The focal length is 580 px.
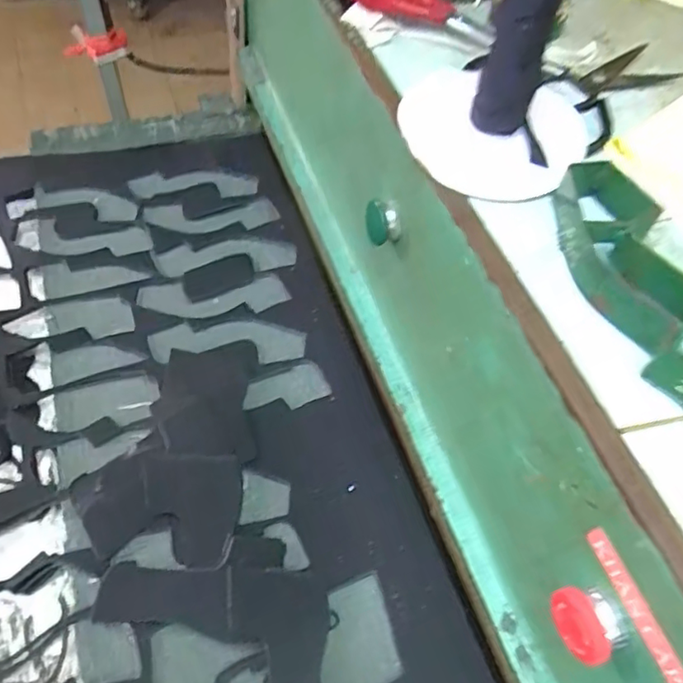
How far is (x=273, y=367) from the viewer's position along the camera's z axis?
2.117 ft

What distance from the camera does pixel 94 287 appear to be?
699 millimetres

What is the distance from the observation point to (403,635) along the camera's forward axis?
512mm

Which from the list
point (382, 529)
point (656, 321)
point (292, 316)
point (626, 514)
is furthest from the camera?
point (292, 316)

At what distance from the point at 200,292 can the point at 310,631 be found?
1.279 feet

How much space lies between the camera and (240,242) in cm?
74.4

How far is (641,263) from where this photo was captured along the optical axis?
1.158ft

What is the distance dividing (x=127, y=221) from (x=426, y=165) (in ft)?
1.621

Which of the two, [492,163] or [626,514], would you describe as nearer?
[626,514]

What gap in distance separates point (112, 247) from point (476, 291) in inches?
20.68

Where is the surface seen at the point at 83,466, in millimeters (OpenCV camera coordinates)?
(-258, 125, 581)

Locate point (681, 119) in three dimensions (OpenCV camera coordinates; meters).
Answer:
(0.262, -0.171, 0.447)

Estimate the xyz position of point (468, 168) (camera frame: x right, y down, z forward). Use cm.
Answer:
(8.7, -11.8, 39.6)

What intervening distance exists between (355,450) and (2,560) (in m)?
0.356

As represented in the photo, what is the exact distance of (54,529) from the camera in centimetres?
56.4

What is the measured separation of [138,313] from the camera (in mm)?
677

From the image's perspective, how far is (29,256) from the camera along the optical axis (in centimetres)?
72.6

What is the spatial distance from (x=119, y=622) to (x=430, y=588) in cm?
27.5

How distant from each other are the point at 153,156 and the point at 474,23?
504mm

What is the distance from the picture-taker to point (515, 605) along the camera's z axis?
0.432 metres

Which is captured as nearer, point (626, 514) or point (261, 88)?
point (626, 514)

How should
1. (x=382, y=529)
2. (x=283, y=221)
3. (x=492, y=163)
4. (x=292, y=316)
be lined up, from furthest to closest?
(x=283, y=221) > (x=292, y=316) > (x=382, y=529) > (x=492, y=163)

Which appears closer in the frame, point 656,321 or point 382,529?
point 656,321
